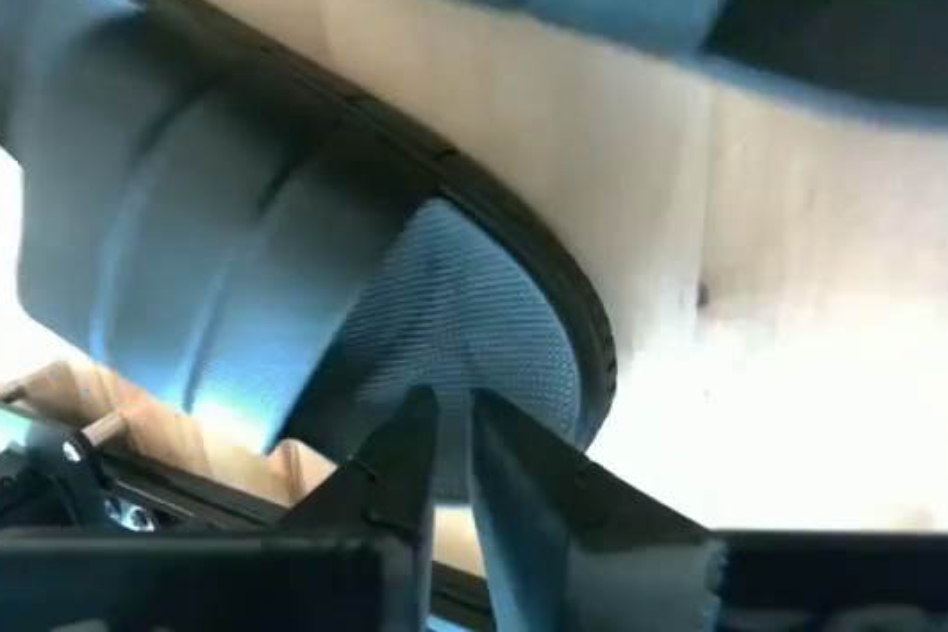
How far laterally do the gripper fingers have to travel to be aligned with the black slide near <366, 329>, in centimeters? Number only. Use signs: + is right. -2.0
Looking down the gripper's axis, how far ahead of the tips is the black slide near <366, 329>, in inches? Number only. 1.4
